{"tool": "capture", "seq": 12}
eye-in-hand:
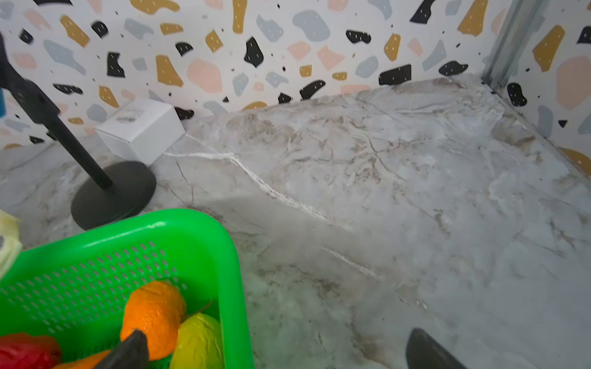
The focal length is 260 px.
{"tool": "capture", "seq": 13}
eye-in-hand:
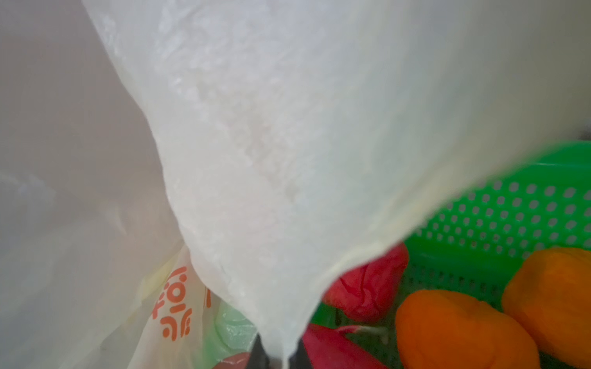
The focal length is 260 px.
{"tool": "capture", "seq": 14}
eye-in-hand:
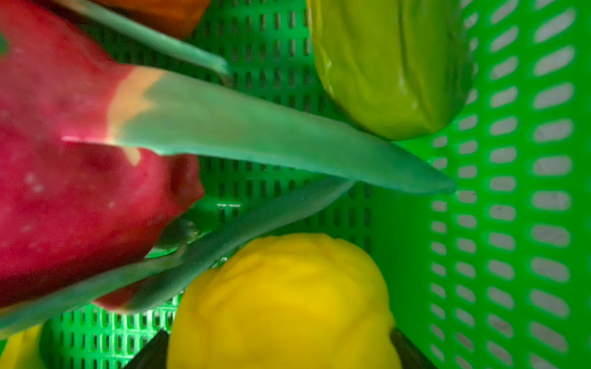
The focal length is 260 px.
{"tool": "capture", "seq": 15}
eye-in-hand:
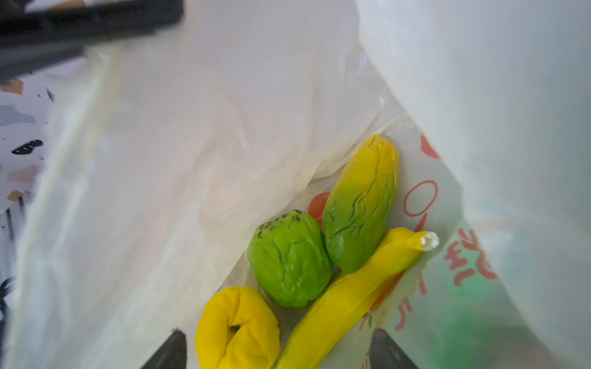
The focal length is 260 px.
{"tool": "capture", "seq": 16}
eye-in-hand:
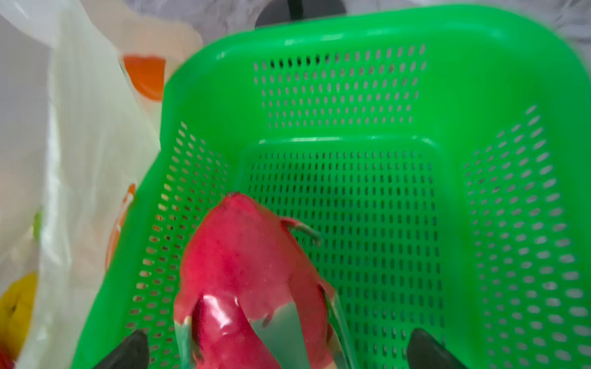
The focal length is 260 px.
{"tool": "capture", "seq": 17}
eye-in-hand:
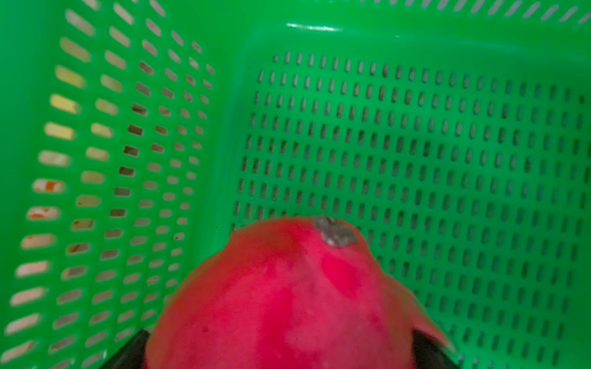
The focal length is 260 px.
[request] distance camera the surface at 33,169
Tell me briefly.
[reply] Approximately 0.065 m.
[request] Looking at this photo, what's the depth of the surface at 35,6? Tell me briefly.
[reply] About 0.062 m from the camera.
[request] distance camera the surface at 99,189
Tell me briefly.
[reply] It's roughly 0.085 m from the lens.
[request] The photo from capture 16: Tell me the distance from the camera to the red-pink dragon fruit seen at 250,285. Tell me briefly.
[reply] The depth is 0.135 m.
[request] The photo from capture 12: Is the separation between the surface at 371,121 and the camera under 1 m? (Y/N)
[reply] Y
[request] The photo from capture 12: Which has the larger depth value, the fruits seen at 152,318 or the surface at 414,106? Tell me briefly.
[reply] The surface at 414,106 is further.
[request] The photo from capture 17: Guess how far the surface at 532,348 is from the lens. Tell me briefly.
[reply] Looks like 0.132 m.
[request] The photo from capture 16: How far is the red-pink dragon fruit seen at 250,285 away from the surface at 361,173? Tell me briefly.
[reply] The distance is about 0.153 m.
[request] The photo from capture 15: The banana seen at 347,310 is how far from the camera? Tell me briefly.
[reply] Estimated at 0.201 m.
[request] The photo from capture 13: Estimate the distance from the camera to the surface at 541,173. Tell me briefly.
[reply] The depth is 0.159 m.
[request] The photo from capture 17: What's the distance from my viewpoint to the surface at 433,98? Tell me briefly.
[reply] It's about 0.144 m away.
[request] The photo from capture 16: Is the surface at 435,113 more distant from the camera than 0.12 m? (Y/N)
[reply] Y
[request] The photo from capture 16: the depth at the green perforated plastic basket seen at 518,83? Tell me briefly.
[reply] 0.175 m.
